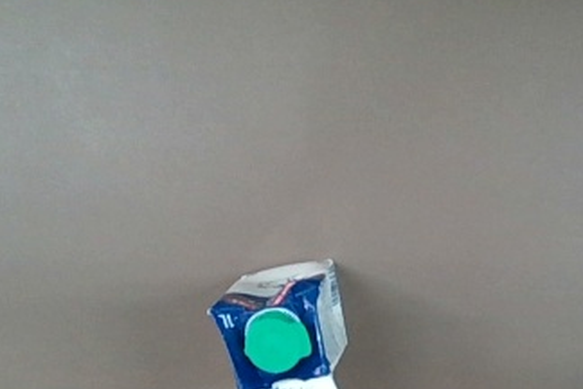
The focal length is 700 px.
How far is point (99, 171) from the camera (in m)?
0.553
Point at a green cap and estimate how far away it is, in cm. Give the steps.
Location: (278, 339)
Opposite edges: (250, 359), (299, 321)
Size in pixels = √((299 − 250)² + (359 − 321)²) = 62 px
True size ≈ 3.4 cm
Depth = focal length × true size ÷ size in pixels = 700 × 3.4 ÷ 62 = 38.4 cm
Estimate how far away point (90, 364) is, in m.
0.573
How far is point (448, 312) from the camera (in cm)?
55.9
